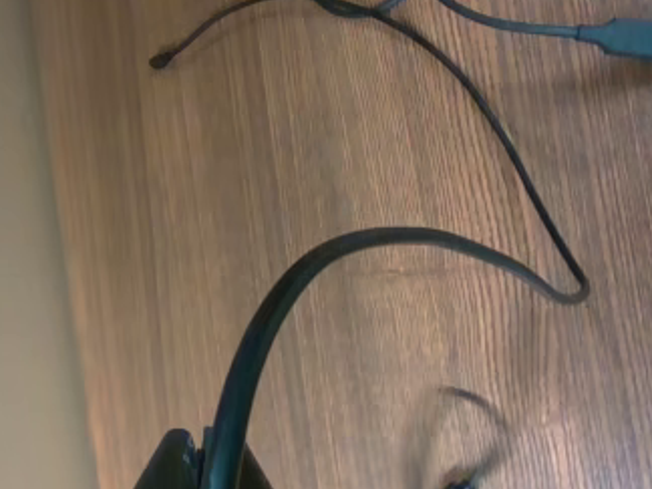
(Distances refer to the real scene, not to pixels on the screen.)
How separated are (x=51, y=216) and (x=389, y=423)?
342 mm

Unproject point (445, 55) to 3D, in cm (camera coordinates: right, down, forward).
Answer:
(5.8, -9.5, 33.8)

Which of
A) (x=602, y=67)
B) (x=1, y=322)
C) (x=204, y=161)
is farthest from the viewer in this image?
(x=1, y=322)

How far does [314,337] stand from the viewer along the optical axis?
39.5 cm

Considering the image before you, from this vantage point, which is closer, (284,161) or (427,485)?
(427,485)

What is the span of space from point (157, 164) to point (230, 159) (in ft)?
0.232

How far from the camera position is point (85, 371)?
52.6 cm

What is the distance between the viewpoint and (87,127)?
504mm

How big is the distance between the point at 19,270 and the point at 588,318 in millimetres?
418

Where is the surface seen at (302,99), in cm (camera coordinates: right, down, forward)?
(-1.4, -8.6, 38.7)

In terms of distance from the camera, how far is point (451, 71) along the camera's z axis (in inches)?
13.22

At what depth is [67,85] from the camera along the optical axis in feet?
1.694

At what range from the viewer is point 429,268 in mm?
352

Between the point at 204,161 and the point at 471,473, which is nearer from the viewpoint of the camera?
the point at 471,473

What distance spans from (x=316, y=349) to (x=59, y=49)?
341mm

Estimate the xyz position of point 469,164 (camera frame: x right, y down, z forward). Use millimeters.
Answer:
(68, -40, 335)

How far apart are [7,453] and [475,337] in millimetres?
369

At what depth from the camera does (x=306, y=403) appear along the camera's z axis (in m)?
0.402

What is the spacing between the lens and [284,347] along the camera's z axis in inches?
16.06

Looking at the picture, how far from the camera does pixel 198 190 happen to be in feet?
1.443

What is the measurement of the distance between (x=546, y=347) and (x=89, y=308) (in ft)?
1.159

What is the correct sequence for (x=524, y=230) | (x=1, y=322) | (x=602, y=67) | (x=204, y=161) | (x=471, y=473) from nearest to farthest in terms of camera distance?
(x=602, y=67) < (x=524, y=230) < (x=471, y=473) < (x=204, y=161) < (x=1, y=322)

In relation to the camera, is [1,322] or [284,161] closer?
[284,161]
